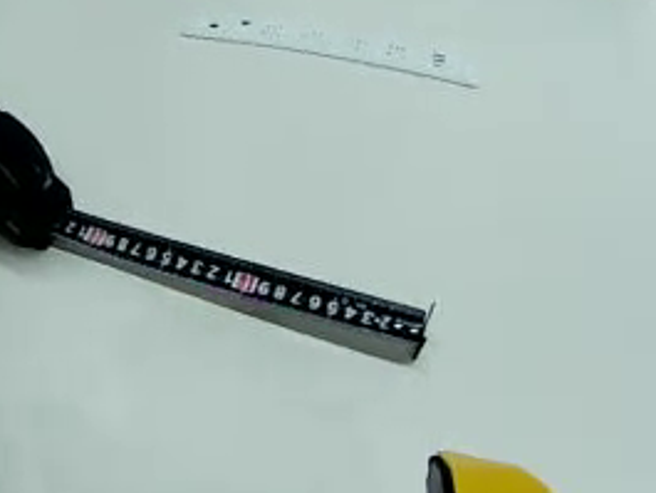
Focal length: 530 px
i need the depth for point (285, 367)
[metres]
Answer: It's about 0.272 metres away.
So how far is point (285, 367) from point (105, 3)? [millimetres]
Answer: About 511 millimetres.
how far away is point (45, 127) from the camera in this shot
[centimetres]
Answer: I'd estimate 37.9 centimetres.
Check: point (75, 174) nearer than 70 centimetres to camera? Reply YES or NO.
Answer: YES
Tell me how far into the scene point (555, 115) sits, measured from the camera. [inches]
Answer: Roughly 18.2 inches.
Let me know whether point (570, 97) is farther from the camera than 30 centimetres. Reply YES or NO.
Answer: YES
